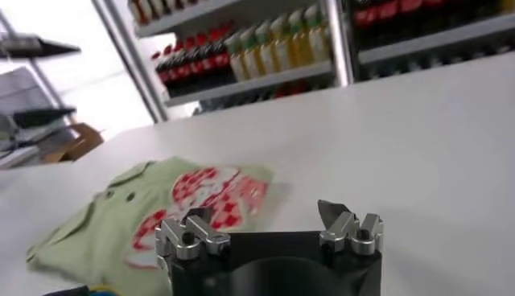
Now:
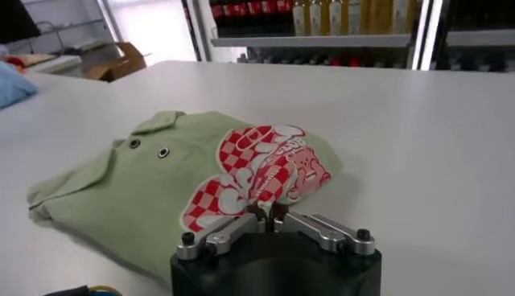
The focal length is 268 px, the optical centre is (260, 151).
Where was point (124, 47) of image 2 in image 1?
[78, 128]
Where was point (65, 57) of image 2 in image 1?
[21, 150]
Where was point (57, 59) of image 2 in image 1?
[13, 154]
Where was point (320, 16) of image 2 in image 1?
[255, 62]
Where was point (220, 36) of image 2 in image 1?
[171, 97]
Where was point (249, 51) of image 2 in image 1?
[201, 104]
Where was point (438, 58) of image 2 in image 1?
[357, 74]
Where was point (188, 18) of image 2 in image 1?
[138, 88]
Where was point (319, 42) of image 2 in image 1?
[259, 82]
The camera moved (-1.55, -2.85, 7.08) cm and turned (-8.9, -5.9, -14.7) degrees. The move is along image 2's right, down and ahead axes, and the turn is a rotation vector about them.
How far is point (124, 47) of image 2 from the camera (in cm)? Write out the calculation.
Same point in image 1: (78, 128)
Lens distortion: small
Corrected for the turn = (78, 128) rotated by (8.9, 5.9, 14.7) degrees = (126, 47)
Parallax in x = 126 - 124 = 2 px, too small to triangulate
Depth by eye ~ 264.2 cm
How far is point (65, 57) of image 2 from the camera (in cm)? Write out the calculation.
Same point in image 1: (21, 150)
Lens distortion: small
Corrected for the turn = (21, 150) rotated by (8.9, 5.9, 14.7) degrees = (73, 56)
Parallax in x = 73 - 65 = 8 px, too small to triangulate
Depth by eye ~ 117.4 cm
